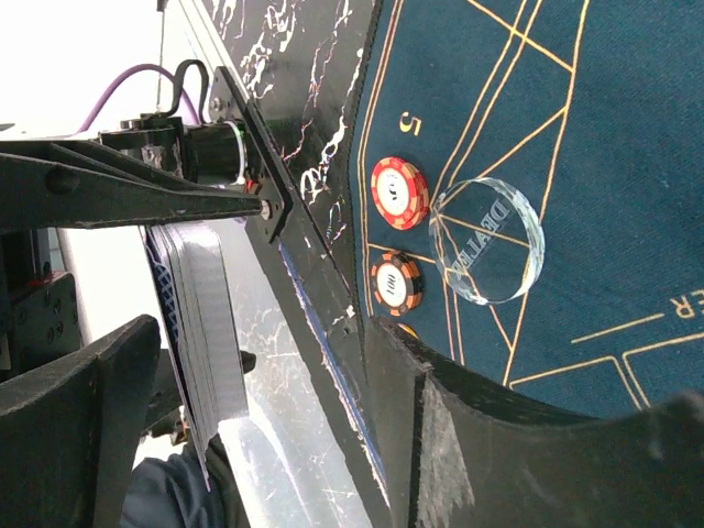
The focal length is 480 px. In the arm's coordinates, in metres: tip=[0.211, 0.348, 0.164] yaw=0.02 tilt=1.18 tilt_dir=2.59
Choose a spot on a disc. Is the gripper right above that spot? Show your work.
Disc: at (398, 182)
Where the gripper would land: (259, 325)
Gap right in the picture ≈ -0.094 m, ignoring height (the point only appears right of the landing spot because of the viewpoint)
Gap up in the picture ≈ 0.020 m
Picture right, in the arm's axes = (cos(yaw), sin(yaw)) = (cos(0.02), sin(0.02)) = (1.000, 0.020)
Picture up, in the arm's axes = (-sin(yaw), cos(yaw)) = (-0.020, 1.000)
Move = gap right · picture right + gap up · picture up = -0.094 · (1.000, 0.020) + 0.020 · (-0.020, 1.000) = (-0.094, 0.018) m
Target = tip + move = (0.211, 0.348) + (-0.094, 0.018) = (0.117, 0.366) m
Length of the move = √((-0.094)² + 0.018²) = 0.096 m
Lined up (within 0.02 m)? 0.096 ≥ 0.02, so no
